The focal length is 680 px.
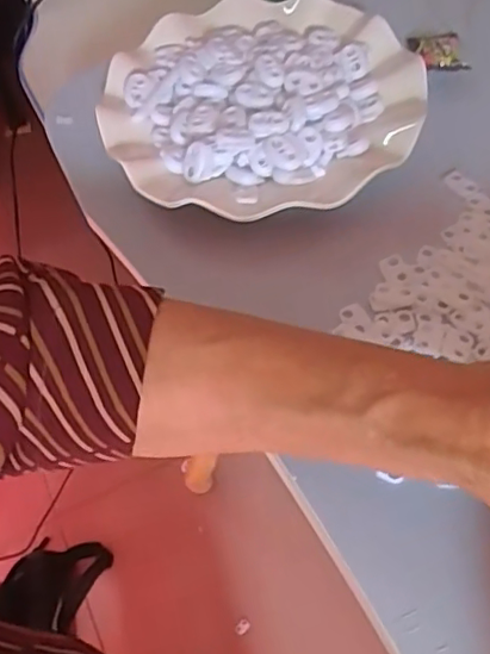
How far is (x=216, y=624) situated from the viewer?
3.100 feet

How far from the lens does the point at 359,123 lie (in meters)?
0.373

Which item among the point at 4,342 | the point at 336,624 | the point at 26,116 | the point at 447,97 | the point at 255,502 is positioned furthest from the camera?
the point at 26,116

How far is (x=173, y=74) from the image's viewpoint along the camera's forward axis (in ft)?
1.305

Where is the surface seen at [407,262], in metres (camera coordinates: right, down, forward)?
(0.080, -0.032, 0.337)

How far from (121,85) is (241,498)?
0.725 metres

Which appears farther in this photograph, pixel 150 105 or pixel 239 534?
pixel 239 534

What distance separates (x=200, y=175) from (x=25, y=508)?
80.1cm

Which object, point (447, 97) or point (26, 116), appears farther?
point (26, 116)

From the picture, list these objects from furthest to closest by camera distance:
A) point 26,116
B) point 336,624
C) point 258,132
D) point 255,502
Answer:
point 26,116 → point 255,502 → point 336,624 → point 258,132

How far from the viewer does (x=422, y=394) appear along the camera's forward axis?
22.4 cm

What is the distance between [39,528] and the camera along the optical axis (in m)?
1.026

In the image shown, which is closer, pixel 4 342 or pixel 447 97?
pixel 4 342

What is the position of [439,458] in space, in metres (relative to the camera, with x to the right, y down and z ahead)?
(0.061, 0.041, 0.217)

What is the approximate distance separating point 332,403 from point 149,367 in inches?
2.66

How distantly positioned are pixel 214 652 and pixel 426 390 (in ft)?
2.703

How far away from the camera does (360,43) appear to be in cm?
40.0

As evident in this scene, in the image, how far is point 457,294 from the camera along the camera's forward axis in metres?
0.320

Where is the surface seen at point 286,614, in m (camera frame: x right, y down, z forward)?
(0.056, 0.383, 0.925)

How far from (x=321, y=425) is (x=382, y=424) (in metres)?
0.021

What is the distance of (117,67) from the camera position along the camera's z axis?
393 millimetres

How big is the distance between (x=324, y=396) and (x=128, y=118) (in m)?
0.227

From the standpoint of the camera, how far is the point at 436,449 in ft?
0.713
